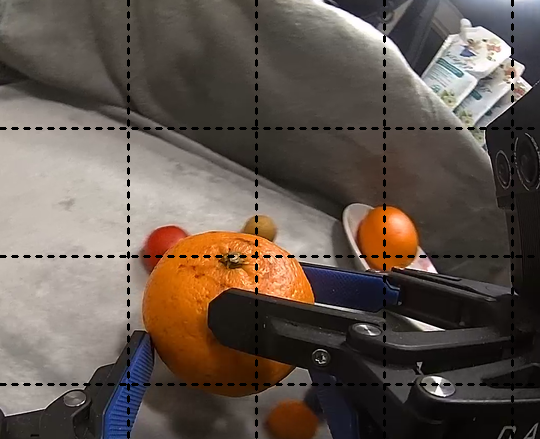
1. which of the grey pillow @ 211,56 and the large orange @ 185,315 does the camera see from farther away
The grey pillow
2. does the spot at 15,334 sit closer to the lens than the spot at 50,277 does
Yes
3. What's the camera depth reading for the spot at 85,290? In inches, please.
5.8 inches
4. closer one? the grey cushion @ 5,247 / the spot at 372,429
The spot at 372,429
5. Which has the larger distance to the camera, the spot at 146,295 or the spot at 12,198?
The spot at 12,198
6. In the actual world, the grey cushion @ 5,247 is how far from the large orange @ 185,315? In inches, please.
4.9 inches
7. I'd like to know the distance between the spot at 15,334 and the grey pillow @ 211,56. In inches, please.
10.1 inches
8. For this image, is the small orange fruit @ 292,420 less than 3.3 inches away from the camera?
No
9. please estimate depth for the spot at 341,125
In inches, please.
11.9 inches
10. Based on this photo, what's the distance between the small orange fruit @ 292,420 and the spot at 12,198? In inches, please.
8.6 inches
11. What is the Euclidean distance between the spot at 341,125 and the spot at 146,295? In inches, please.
10.1 inches
